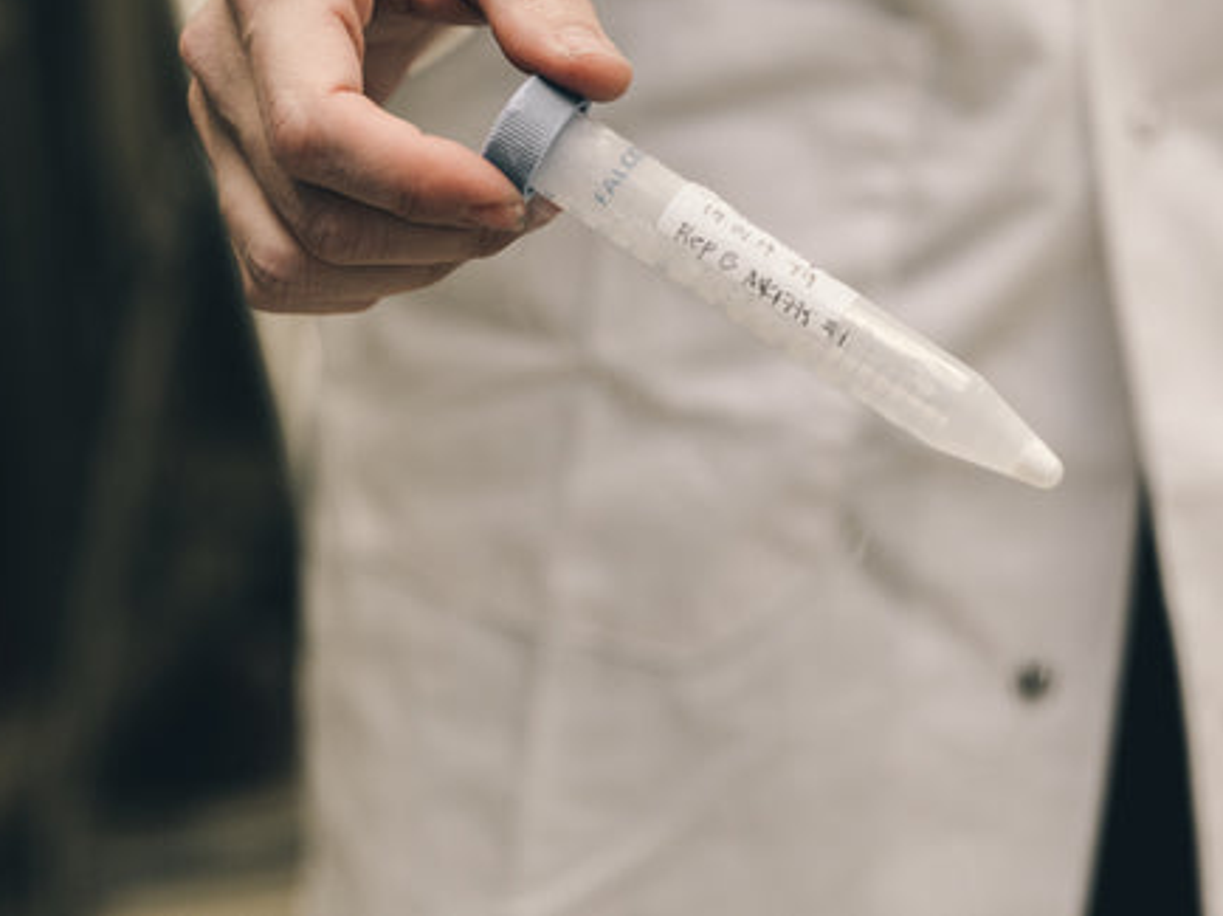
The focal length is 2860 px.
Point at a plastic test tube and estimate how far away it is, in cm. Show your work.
Pixel: (756, 283)
Opposite edges: (503, 114), (1060, 480)
Apparent size = √((1060 - 503)² + (480 - 114)²) = 666 px
Real size ≈ 11.3 cm
Distance = focal length · real size / apparent size = 2860 · 11.3 / 666 = 48.5 cm
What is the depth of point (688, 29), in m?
0.58
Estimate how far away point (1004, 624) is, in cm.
61.0
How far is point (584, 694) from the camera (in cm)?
59.8
